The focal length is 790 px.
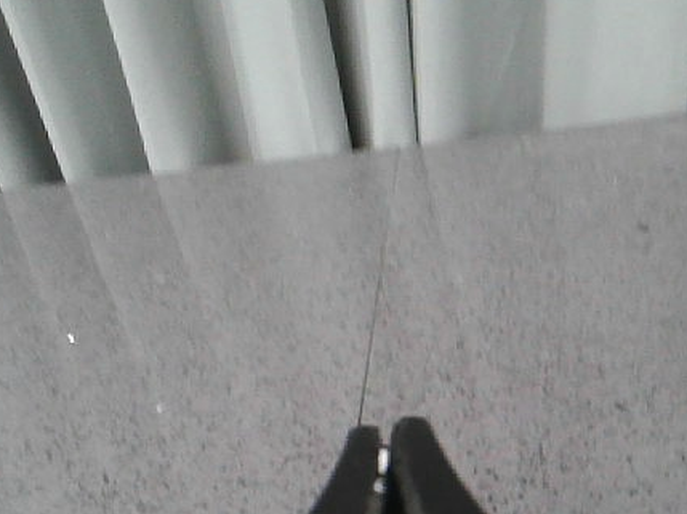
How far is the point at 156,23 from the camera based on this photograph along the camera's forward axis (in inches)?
26.74

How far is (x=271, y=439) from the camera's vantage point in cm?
38.1

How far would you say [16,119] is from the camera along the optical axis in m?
0.751

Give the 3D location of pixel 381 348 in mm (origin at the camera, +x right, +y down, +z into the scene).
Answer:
(21, 50, 432)

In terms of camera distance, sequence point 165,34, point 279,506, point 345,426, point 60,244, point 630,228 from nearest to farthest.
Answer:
point 279,506 < point 345,426 < point 630,228 < point 60,244 < point 165,34

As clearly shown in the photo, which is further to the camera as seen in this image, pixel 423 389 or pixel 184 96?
pixel 184 96

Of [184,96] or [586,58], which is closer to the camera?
[586,58]

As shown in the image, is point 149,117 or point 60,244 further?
point 149,117

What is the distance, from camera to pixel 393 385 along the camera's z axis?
0.402 m

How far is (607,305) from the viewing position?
16.88 inches

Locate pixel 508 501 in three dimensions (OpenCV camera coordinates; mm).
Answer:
(68, 100, 320)

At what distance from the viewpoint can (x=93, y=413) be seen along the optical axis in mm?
424

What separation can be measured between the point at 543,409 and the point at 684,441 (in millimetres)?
62

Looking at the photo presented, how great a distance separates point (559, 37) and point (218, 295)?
35.8 cm

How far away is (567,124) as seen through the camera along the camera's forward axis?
684mm

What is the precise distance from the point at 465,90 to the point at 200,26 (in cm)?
23.4

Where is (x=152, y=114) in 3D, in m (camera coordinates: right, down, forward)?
(-0.169, -0.126, 0.713)

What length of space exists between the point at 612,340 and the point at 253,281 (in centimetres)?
23.5

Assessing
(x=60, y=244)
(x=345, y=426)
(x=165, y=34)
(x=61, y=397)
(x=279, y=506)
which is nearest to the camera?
(x=279, y=506)

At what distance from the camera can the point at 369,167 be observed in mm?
663

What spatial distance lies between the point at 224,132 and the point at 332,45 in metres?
0.136

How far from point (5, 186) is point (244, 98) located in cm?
24.8

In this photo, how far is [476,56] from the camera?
0.657m
